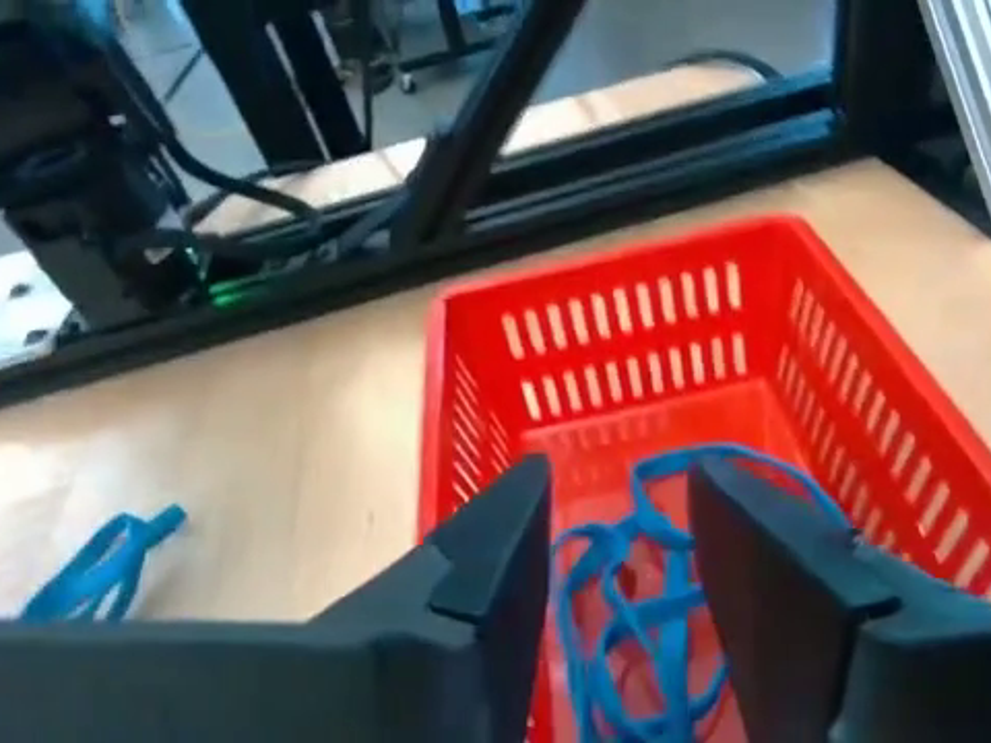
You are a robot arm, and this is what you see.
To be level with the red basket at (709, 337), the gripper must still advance 111 mm.
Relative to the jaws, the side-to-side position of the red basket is 37 mm to the right.
